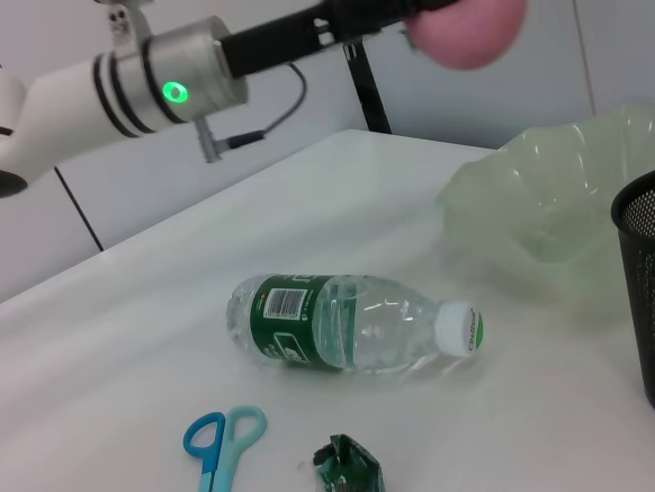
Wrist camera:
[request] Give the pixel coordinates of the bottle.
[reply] (353, 325)
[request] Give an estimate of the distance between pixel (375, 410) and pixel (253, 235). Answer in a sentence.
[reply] Measured in 3D, the distance from pixel (375, 410) to pixel (253, 235) is 345 millimeters.
